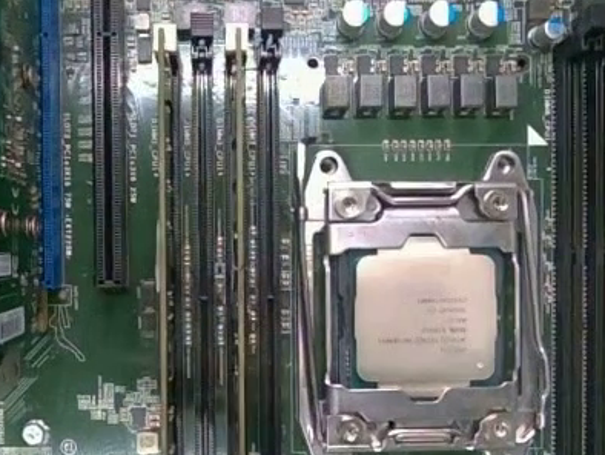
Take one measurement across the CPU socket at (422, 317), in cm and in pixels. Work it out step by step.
True size ≈ 8.2 cm
Endpoints: (420, 183), (424, 449)
Size in pixels = sqrt((424 - 420)^2 + (449 - 183)^2) = 266 px
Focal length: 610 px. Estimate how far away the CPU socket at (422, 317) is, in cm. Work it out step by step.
Depth = focal length * true size / size in pixels = 610 * 8.2 / 266 = 18.8 cm
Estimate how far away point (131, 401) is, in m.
0.19
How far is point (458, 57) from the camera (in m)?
0.19
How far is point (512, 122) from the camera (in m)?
0.19
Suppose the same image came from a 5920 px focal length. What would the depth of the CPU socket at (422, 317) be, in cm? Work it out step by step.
Depth = focal length * true size / size in pixels = 5920 * 8.2 / 266 = 182.5 cm
